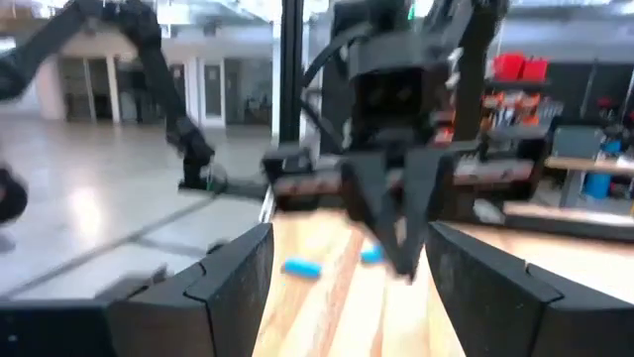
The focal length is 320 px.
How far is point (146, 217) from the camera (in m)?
2.625
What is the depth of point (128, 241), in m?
2.213
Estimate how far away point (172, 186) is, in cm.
345.1
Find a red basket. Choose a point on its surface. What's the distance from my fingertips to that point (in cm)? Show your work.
Where the fingertips would meet: at (348, 234), depth ≈ 10.9 cm
Red basket: at (507, 62), depth ≈ 190.3 cm
Ahead = object depth - fingertip depth = 190.3 - 10.9 = 179.4 cm
Right of the fingertips ≈ 112.8 cm
Down from the fingertips ≈ -71.9 cm
Straight-line distance = √(ahead² + right² + down²) = √(179.4² + 112.8² + (-71.9)²) = 223.8 cm
